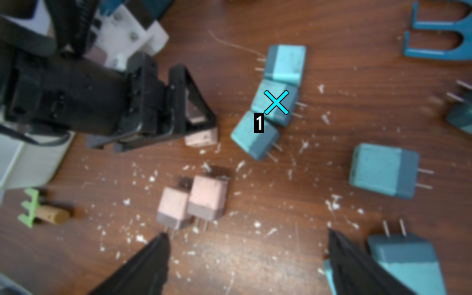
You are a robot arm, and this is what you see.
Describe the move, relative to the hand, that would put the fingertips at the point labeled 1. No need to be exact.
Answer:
right by 4 centimeters, up by 5 centimeters, forward by 13 centimeters
